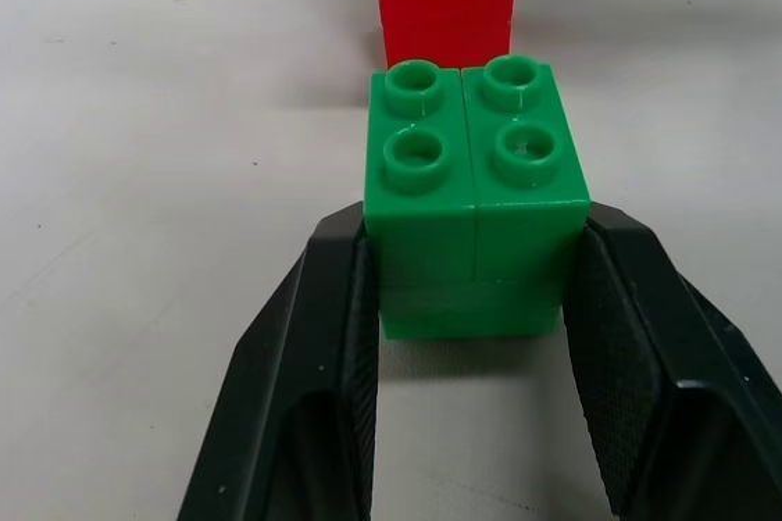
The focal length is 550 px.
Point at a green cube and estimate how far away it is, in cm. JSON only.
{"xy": [418, 184], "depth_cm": 7.8}
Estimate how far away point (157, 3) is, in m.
0.175
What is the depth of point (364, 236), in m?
0.083
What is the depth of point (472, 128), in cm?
8.9
